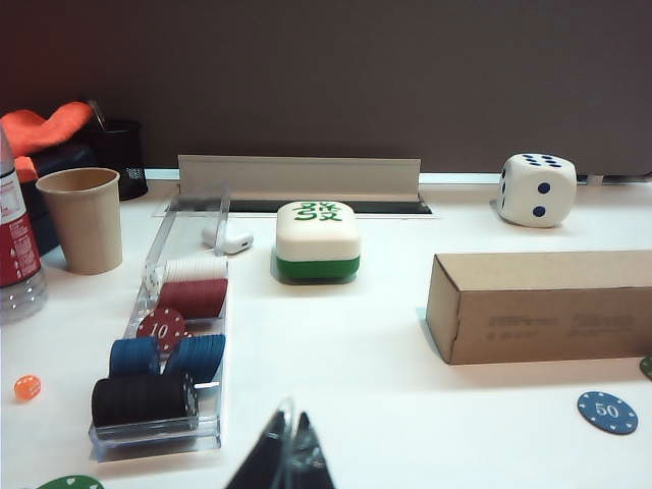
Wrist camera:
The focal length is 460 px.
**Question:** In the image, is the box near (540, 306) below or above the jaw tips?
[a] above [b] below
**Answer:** a

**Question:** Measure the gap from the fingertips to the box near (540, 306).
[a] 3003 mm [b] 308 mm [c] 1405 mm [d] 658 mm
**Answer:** b

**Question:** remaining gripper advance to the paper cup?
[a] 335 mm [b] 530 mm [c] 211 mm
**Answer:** a

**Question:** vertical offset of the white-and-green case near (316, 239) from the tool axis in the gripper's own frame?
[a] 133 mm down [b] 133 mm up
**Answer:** a

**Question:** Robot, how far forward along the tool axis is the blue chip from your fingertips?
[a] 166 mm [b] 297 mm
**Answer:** a

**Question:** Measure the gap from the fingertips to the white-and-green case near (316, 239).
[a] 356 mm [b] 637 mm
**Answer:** a

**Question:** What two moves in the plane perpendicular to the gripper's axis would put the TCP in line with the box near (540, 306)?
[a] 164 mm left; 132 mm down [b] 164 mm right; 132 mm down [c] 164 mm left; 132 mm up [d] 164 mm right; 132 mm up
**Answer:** b

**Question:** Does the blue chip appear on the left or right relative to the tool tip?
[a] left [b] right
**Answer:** b

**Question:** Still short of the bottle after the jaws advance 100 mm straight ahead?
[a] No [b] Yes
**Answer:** b

